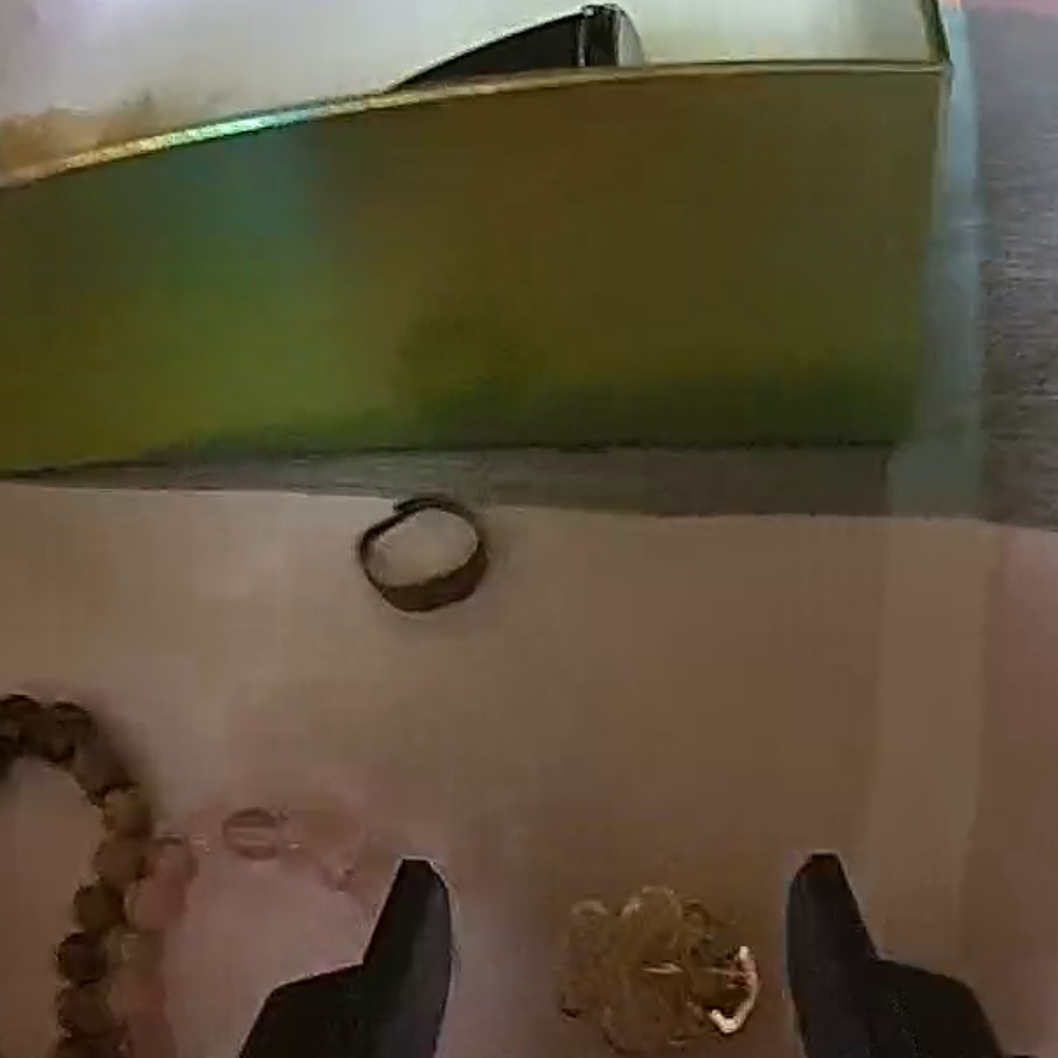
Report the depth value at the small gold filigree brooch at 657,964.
Its depth is about 5.4 in.
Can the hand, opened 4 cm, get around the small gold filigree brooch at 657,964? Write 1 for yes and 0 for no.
1
